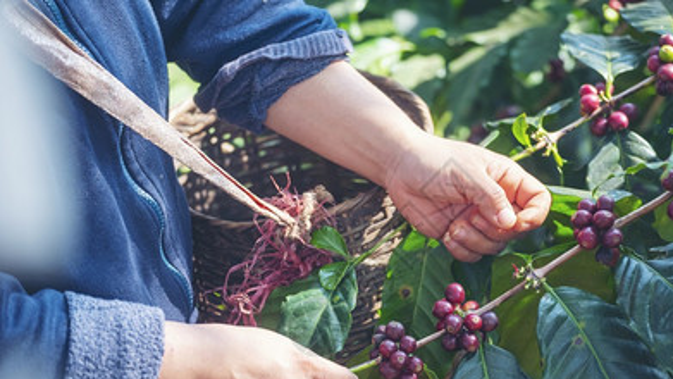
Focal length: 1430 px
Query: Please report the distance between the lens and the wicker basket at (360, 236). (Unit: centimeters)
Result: 112.1
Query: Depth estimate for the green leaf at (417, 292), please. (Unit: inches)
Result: 43.6
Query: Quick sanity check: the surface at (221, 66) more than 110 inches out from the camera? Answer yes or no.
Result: no
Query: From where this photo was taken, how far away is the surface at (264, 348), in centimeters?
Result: 98.5
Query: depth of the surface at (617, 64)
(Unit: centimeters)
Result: 118.1
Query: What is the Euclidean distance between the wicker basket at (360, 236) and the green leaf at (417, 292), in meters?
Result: 0.063
